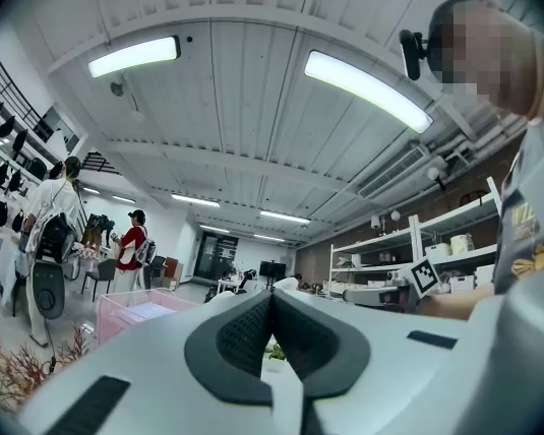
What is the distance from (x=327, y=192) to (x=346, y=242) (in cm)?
159.3

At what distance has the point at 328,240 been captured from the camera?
452.8 cm

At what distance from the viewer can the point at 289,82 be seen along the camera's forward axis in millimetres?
1220

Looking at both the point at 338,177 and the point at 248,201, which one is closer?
the point at 338,177

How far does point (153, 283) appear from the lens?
12.358 feet

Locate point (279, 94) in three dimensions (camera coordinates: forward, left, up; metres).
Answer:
(1.358, -0.073, 1.299)

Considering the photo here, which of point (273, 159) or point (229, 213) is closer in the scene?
point (273, 159)

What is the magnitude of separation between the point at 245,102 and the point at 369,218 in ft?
10.56

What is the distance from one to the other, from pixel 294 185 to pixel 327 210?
4.420 ft

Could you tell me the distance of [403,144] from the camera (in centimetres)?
153.3

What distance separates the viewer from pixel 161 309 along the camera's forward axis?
406 millimetres

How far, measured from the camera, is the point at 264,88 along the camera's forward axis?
131.9 cm

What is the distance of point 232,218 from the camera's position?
4.95 metres

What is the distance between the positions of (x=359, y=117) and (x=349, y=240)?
2989 mm

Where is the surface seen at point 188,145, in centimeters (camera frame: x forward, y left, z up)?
(224.0, 138.4, 119.5)

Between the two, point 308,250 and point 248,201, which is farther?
point 308,250

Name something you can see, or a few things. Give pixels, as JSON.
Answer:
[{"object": "organizer", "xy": [136, 313]}]

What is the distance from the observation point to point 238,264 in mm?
4896
